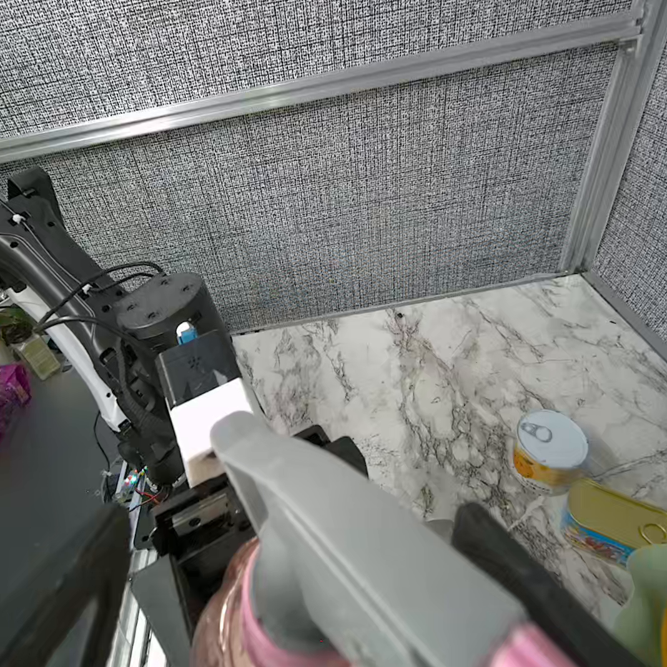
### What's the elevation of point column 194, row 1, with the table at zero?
About 50.4 cm.

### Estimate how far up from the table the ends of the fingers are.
About 44.1 cm.

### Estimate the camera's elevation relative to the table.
About 53.8 cm.

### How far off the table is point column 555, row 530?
About 0.0 cm.

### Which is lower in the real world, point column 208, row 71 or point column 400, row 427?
Point column 400, row 427.

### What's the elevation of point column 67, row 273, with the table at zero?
About 36.1 cm.

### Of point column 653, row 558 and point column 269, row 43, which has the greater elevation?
Point column 269, row 43.

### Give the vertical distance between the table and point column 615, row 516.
About 4.5 cm.

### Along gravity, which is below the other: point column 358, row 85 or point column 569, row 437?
Point column 569, row 437.

